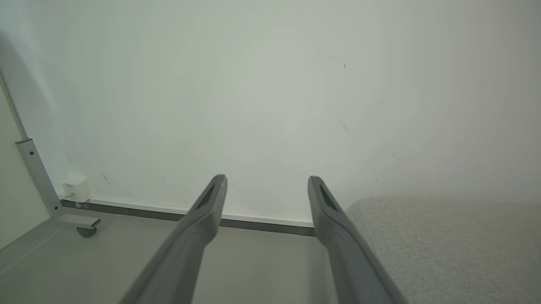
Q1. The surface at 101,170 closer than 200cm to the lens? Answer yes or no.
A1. yes

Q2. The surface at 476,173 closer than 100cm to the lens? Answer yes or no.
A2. yes

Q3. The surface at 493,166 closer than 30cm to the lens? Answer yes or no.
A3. no

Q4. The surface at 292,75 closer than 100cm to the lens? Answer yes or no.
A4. yes

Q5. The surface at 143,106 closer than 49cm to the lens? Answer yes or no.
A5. no

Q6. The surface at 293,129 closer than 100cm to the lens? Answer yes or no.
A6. yes

